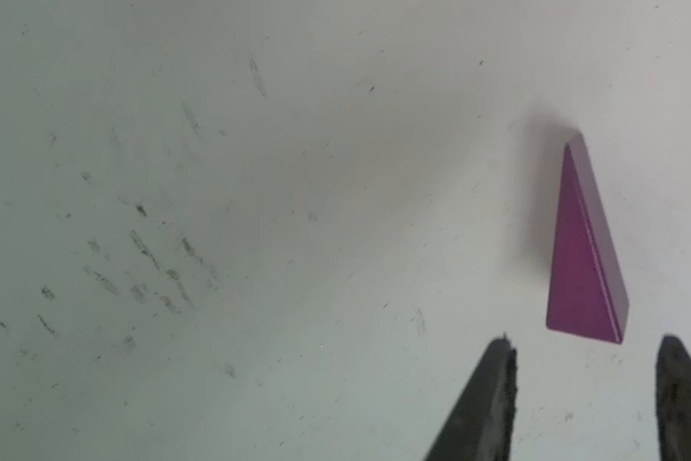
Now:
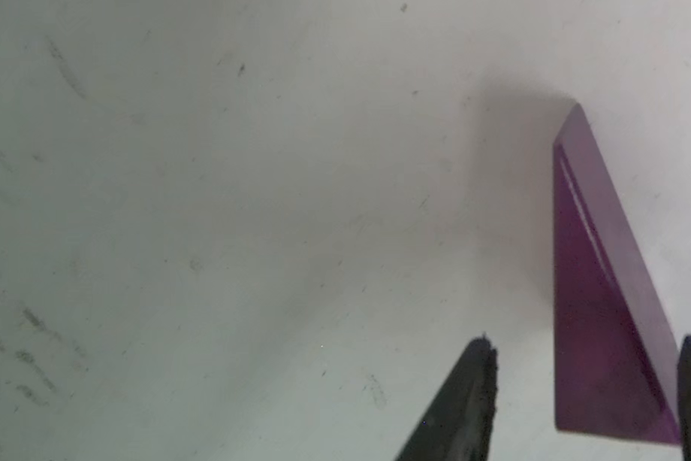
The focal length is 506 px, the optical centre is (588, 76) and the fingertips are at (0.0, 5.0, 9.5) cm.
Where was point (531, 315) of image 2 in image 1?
[537, 270]
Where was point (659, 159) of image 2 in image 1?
[628, 175]
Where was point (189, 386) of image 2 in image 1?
[287, 307]
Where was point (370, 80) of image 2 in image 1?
[452, 105]
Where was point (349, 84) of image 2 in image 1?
[439, 106]
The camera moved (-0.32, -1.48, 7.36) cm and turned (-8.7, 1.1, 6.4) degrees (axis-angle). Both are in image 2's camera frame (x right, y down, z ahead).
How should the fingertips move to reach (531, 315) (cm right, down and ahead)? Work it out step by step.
Same point in image 1: (537, 270)
Lens distortion: small
Corrected for the turn = (537, 270) rotated by (8.7, -1.1, -6.4) degrees = (547, 191)
Disparity in y = 191 - 315 = -124 px
Pixels from centre = 191 - 76 = 115 px
Depth = (focal length * move down - pixels from centre * move ahead) / disparity = (506 * (-1.48) - 115 * 7.36) / (-124) = (-748.88 - 846.4) / (-124) = -1595.28 / (-124) = 12.9 cm
Right of the camera: about -1.4 cm
Down from the camera: about 5.7 cm
Offset = (right, down, depth) - fingertips = (-1.4, 5.7, 12.9) - (0.0, 5.0, 9.5) = (-1.4, 0.7, 3.4) cm
Between the fingers? no
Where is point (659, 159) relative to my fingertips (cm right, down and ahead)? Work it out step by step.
Same point in image 1: (628, 175)
Lens distortion: small, but non-square pixels can throw off triangulation
Estimated depth: about 12.0 cm
Right of the camera: about 1.7 cm
Down from the camera: about 1.8 cm
Offset = (right, down, depth) - fingertips = (1.7, 1.8, 12.0) - (0.0, 5.0, 9.5) = (1.7, -3.2, 2.5) cm
Between the fingers? no
